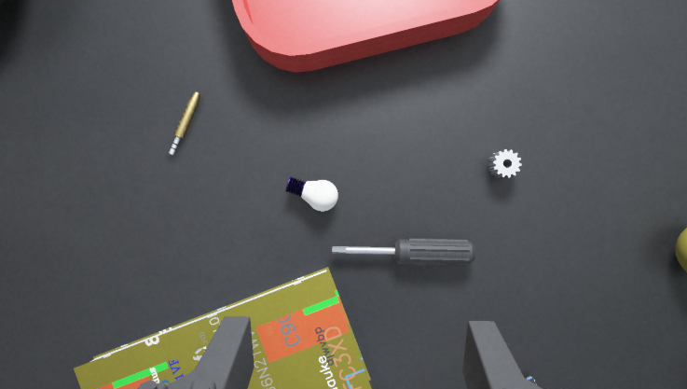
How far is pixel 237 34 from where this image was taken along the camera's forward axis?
1.191 feet

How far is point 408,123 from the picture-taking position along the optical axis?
361mm

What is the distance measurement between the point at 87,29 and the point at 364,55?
20.4 cm

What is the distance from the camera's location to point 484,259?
1.175ft

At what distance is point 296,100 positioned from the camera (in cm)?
36.2

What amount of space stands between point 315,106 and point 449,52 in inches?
4.23

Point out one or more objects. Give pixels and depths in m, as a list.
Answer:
- book (287, 360): 0.328 m
- screwdriver (421, 251): 0.340 m
- plug (185, 120): 0.354 m
- bulb (314, 192): 0.338 m
- gear (507, 161): 0.351 m

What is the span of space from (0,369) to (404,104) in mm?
349

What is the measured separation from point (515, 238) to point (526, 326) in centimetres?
6.5

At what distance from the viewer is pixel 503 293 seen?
0.36m

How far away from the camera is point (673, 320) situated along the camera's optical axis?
1.172 feet

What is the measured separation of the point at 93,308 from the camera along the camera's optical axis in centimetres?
35.5

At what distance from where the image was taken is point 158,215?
0.36m

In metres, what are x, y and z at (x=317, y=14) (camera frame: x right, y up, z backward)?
(-0.019, 0.132, -0.361)

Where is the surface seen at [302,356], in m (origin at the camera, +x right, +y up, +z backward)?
(-0.028, -0.109, -0.328)
